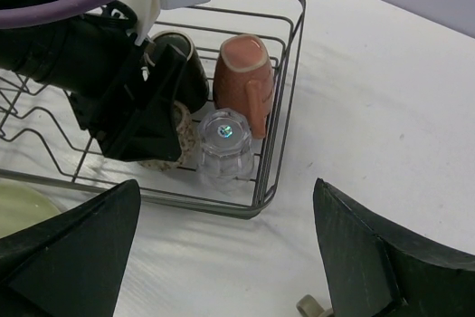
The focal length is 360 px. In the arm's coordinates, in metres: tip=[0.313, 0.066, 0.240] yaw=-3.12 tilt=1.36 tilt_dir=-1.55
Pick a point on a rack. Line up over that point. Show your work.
Rack: at (10, 128)
Going straight down, the gripper lands at: (236, 272)
Offset right in the picture ~ -0.274 m
Offset up in the picture ~ 0.163 m
Picture right, in the arm's axes = (cos(yaw), sin(yaw)) = (cos(-3.12), sin(-3.12)) = (-1.000, -0.022)
Picture up, in the arm's axes = (-sin(yaw), cos(yaw)) = (0.022, -1.000)
Move = offset right * picture right + offset up * picture up = -0.274 * (-1.000, -0.022) + 0.163 * (0.022, -1.000) = (0.278, -0.157) m
New position = tip + move = (0.313, 0.066) + (0.278, -0.157) = (0.591, -0.091) m
Length of the move = sqrt(0.278**2 + (-0.157)**2) = 0.319 m
Lined up to begin with (within 0.02 m)? 0.319 >= 0.02, so no
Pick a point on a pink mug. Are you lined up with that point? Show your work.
Pink mug: at (243, 82)
Going straight down, the gripper lands at: (236, 272)
Offset right in the picture ~ 0.008 m
Offset up in the picture ~ 0.158 m
Picture right, in the arm's axes = (cos(yaw), sin(yaw)) = (cos(-3.12), sin(-3.12)) = (-1.000, -0.022)
Picture up, in the arm's axes = (-sin(yaw), cos(yaw)) = (0.022, -1.000)
Move = offset right * picture right + offset up * picture up = 0.008 * (-1.000, -0.022) + 0.158 * (0.022, -1.000) = (-0.005, -0.158) m
New position = tip + move = (0.313, 0.066) + (-0.005, -0.158) = (0.308, -0.092) m
Length of the move = sqrt((-0.005)**2 + (-0.158)**2) = 0.158 m
Lined up (within 0.02 m)? 0.158 >= 0.02, so no
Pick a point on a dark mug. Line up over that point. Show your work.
Dark mug: at (193, 87)
Going straight down, the gripper lands at: (236, 272)
Offset right in the picture ~ -0.044 m
Offset up in the picture ~ 0.176 m
Picture right, in the arm's axes = (cos(yaw), sin(yaw)) = (cos(-3.12), sin(-3.12)) = (-1.000, -0.022)
Picture up, in the arm's axes = (-sin(yaw), cos(yaw)) = (0.022, -1.000)
Move = offset right * picture right + offset up * picture up = -0.044 * (-1.000, -0.022) + 0.176 * (0.022, -1.000) = (0.048, -0.175) m
New position = tip + move = (0.313, 0.066) + (0.048, -0.175) = (0.361, -0.109) m
Length of the move = sqrt(0.048**2 + (-0.175)**2) = 0.181 m
Lined up to begin with (within 0.02 m)? 0.181 >= 0.02, so no
